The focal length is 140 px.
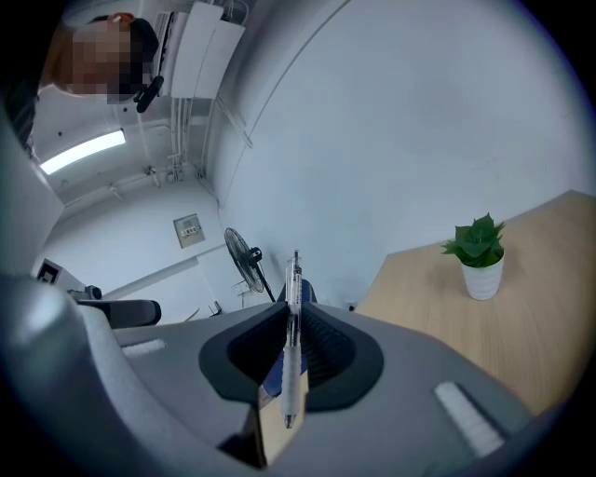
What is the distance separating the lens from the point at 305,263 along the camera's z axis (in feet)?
3.982

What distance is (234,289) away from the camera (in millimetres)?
2400

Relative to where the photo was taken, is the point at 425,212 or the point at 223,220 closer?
the point at 425,212

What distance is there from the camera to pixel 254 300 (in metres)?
2.541

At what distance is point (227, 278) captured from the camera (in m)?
2.396

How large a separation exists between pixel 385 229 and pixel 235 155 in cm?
174.0

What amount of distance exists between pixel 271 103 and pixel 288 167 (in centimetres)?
56.0

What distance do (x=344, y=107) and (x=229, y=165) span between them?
1.644 m

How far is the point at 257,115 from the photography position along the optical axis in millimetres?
1017

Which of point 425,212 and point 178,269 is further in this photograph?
point 178,269

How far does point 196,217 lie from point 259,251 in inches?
69.60

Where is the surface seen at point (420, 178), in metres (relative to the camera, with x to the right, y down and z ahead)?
(0.538, -0.240, 0.458)

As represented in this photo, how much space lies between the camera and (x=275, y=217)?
52.14 inches

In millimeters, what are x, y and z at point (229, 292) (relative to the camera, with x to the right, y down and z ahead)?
(-1183, 1052, 2341)

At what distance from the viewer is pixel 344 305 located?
1.031 m

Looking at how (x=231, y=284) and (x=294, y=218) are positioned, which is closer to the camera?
(x=294, y=218)

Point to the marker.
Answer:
(291, 339)

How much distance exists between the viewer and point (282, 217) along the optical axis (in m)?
1.239
